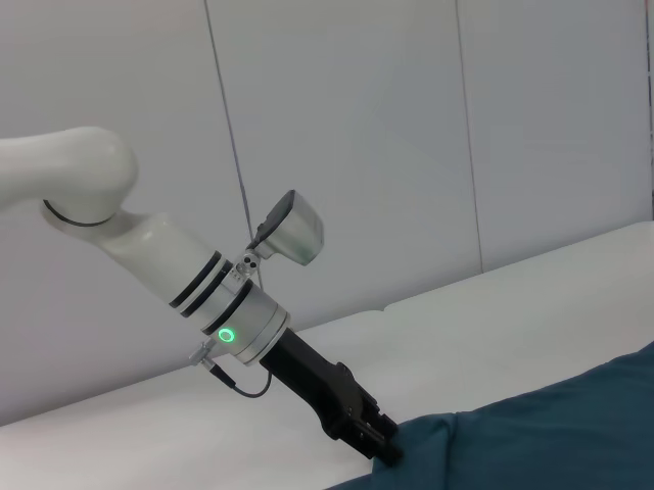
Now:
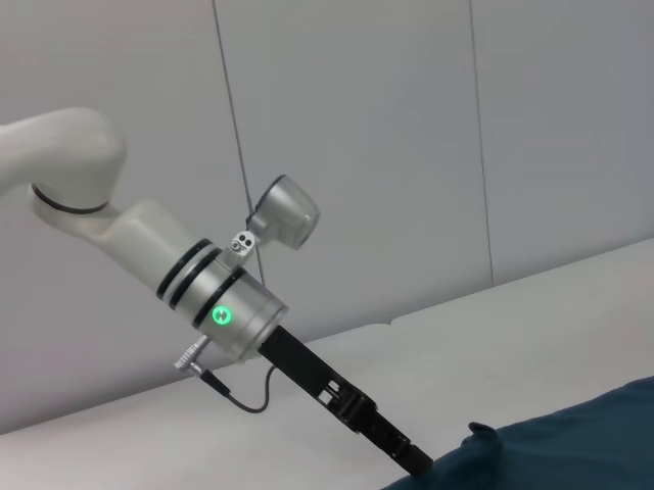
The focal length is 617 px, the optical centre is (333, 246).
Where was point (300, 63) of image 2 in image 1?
[290, 59]
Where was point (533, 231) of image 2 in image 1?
[520, 217]
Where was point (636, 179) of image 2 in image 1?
[618, 164]
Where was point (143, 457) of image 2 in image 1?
[149, 443]
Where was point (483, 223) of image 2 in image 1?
[471, 210]
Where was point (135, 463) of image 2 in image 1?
[142, 449]
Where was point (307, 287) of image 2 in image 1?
[302, 277]
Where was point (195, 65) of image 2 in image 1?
[188, 63]
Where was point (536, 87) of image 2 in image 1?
[519, 77]
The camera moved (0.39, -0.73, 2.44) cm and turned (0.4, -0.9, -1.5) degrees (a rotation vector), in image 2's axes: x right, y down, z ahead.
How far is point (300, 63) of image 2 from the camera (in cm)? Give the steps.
In image 1: (290, 59)
Lens distortion: small
With the camera's turn undone = (290, 59) rotated by (-0.4, 0.9, 1.5) degrees = (305, 63)
Disparity in x = 305 - 300 = 5 px, too small to triangulate
Depth: about 79.0 cm
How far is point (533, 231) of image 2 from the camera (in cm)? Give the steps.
In image 1: (520, 217)
Lens distortion: small
With the camera's turn undone = (520, 217) rotated by (-0.4, 0.9, 1.5) degrees = (531, 226)
Disparity in y = 226 - 231 = -5 px, too small to triangulate
Depth: about 100.5 cm
